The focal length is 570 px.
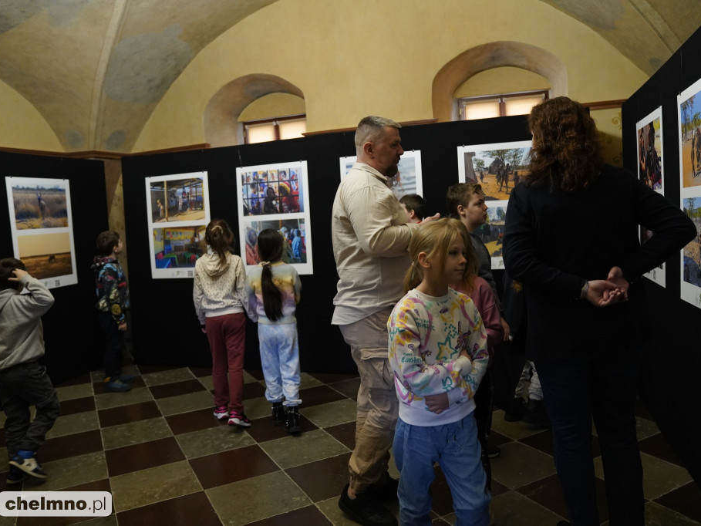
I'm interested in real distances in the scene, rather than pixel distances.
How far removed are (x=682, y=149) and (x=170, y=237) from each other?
18.8 feet

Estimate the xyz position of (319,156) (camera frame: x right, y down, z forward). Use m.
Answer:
(-0.35, -1.21, 6.45)

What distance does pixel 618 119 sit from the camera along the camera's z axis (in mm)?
6739

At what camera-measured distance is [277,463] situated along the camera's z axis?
4056mm

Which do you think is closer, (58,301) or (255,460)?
(255,460)

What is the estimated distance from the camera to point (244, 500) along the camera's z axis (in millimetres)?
3533

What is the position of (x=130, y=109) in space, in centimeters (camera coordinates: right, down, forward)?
(-326, -227, 848)

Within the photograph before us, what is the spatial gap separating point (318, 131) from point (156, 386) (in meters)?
3.87

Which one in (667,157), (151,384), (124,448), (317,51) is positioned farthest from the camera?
(317,51)

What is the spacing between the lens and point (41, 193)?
663cm

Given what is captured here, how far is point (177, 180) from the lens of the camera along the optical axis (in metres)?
7.12

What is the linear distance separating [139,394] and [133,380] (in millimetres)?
622

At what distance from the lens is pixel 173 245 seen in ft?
23.5

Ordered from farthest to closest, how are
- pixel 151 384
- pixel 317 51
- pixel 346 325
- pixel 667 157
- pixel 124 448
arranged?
1. pixel 317 51
2. pixel 151 384
3. pixel 124 448
4. pixel 667 157
5. pixel 346 325

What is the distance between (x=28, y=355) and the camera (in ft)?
13.0

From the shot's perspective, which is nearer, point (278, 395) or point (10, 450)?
point (10, 450)

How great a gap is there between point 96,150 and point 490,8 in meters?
5.87

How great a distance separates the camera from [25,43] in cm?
726

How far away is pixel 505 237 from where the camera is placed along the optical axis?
8.03 ft

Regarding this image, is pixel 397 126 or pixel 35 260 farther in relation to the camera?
pixel 35 260

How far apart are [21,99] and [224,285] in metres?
5.50

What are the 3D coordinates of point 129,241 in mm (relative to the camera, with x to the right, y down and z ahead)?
(-2871, -286, 7443)

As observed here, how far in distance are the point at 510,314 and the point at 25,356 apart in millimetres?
3249
